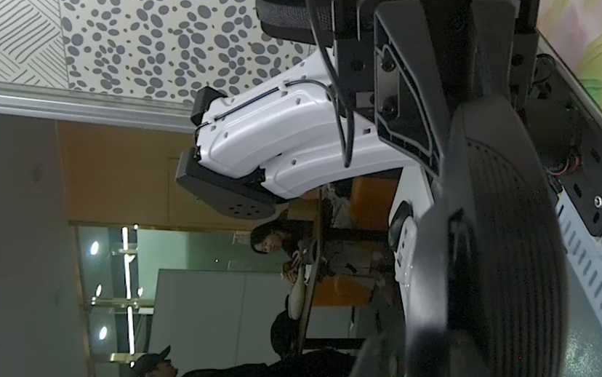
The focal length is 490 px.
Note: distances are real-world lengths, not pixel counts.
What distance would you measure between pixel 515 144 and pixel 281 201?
1.449ft

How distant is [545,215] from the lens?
0.103 metres

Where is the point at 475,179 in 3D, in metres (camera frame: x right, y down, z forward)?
(0.041, -0.002, 0.112)

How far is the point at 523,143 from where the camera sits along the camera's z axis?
0.120 meters

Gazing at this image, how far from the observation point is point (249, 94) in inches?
18.33

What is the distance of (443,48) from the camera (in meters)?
0.203

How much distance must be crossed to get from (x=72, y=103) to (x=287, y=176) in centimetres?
44.6

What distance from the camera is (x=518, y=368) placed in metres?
0.100

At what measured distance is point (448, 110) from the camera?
171 mm

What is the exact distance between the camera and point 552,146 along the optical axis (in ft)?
1.432

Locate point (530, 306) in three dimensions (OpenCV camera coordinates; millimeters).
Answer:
(47, 23, 99)

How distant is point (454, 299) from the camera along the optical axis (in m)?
0.108

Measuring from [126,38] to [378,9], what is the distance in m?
0.630

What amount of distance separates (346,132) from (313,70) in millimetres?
65

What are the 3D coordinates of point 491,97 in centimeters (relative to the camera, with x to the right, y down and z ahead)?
(6.1, -2.7, 14.7)

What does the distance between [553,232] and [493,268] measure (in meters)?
0.017

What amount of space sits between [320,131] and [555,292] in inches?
13.43

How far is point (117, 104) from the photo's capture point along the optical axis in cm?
81.8
